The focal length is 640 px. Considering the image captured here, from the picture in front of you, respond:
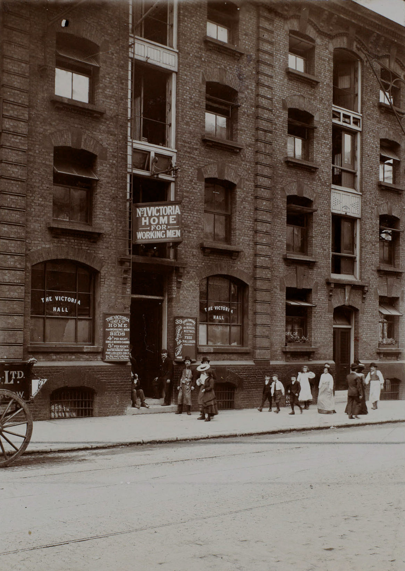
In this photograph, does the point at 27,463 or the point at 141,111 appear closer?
the point at 27,463

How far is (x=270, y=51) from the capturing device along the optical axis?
23.2m

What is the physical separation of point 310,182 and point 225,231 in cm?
444

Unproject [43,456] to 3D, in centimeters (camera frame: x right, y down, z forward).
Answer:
(-294, 317, 1181)

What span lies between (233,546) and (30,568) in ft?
6.18

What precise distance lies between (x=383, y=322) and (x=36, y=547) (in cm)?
2306

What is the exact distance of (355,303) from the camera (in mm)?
25594

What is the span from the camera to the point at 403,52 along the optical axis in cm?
2794

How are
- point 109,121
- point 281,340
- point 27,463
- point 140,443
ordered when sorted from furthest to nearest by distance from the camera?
point 281,340 → point 109,121 → point 140,443 → point 27,463

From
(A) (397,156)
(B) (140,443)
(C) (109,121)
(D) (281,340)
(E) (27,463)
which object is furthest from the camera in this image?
(A) (397,156)

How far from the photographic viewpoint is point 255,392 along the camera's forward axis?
72.6ft

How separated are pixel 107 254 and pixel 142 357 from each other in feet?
12.6

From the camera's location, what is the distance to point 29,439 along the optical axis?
9773mm

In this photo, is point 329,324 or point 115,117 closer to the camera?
point 115,117

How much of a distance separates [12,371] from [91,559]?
540 cm

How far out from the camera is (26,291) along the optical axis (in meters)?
17.1

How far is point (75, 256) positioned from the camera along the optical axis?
18094 mm

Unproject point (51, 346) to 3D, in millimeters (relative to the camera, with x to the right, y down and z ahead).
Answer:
(-4153, 1671, 17578)

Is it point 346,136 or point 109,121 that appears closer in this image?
point 109,121

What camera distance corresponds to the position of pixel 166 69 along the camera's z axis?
808 inches

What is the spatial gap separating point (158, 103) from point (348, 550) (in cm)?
1736

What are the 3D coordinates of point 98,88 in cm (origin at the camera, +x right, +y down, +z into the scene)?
(-308, -584, 1894)

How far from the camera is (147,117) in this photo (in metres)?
20.7
